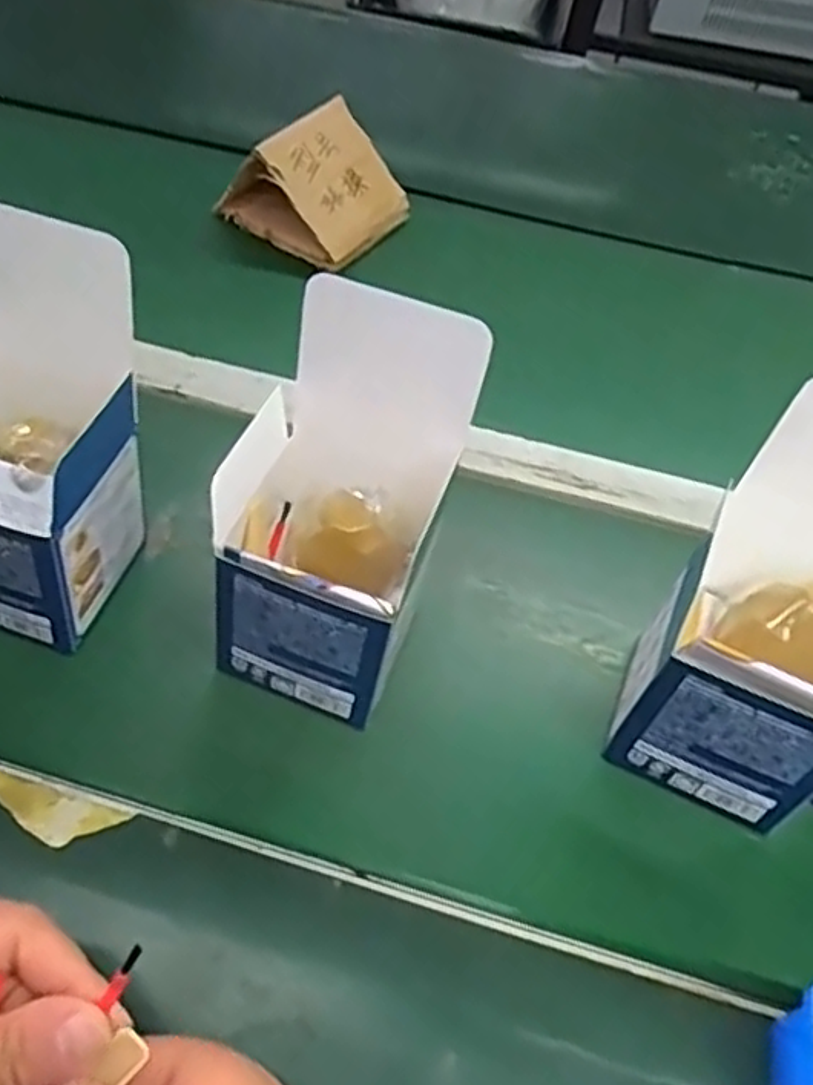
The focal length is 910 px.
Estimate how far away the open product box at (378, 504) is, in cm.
41.0
